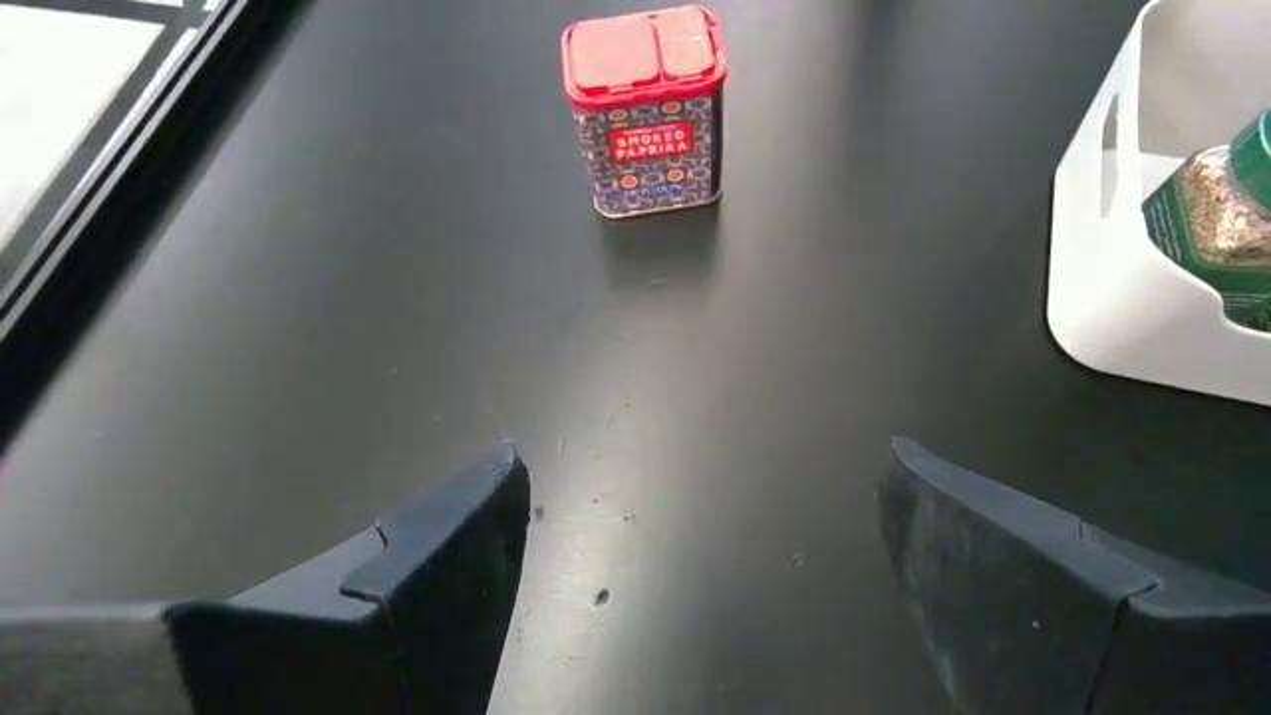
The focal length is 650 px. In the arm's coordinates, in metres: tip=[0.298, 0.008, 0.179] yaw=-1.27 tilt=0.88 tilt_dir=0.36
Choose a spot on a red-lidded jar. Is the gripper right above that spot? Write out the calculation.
Red-lidded jar: at (646, 108)
Where the gripper would land: (699, 627)
Offset right in the picture ≈ -0.014 m
Offset up in the picture ≈ 0.188 m
Picture right, in the arm's axes = (cos(yaw), sin(yaw)) = (cos(-1.27), sin(-1.27)) = (0.296, -0.955)
Picture up, in the arm's axes = (-sin(yaw), cos(yaw)) = (0.955, 0.296)
Move = offset right × picture right + offset up × picture up = -0.014 × (0.296, -0.955) + 0.188 × (0.955, 0.296) = (0.175, 0.069) m
Goal = tip + move = (0.298, 0.008) + (0.175, 0.069) = (0.473, 0.077) m
Length of the move = √(0.175² + 0.069²) = 0.188 m
Lined up (within 0.02 m)? 0.188 ≥ 0.02, so no
